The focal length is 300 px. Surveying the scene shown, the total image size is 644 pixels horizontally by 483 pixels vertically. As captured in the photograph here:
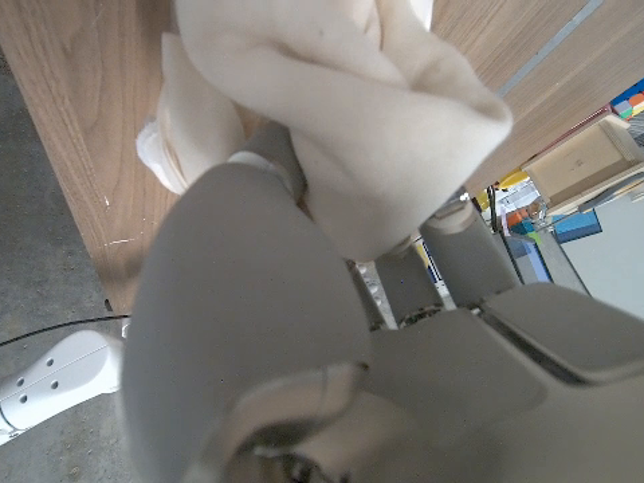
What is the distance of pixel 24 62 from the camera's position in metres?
0.17

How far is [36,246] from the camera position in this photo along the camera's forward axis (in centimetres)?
72.7

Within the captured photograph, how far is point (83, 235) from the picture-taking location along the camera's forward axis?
1.069ft

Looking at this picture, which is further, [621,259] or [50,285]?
[621,259]

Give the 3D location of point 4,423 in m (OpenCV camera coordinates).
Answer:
(-0.345, 0.182, 0.279)

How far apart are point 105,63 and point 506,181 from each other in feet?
2.75

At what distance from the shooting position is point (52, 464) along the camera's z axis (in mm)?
587

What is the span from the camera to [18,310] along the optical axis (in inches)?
25.96

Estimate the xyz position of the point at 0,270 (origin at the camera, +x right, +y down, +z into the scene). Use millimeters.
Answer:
(-821, 67, 670)

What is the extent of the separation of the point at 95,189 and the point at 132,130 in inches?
3.32

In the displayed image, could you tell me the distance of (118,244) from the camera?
1.208 ft

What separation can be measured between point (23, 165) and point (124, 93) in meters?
0.93

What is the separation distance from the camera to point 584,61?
40.3 cm

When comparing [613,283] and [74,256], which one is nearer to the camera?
[74,256]

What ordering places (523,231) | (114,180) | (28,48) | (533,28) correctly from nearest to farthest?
1. (28,48)
2. (114,180)
3. (533,28)
4. (523,231)

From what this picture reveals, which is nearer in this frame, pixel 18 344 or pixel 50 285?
pixel 18 344

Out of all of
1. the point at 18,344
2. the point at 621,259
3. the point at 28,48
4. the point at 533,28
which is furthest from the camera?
the point at 621,259

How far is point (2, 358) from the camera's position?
1.999 ft

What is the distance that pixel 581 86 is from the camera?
45.2cm

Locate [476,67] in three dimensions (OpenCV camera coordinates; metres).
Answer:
(0.158, -0.165, 0.337)

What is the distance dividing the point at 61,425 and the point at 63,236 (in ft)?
1.49

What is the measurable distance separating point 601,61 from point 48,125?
1.960ft

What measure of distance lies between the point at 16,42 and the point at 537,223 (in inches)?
63.27
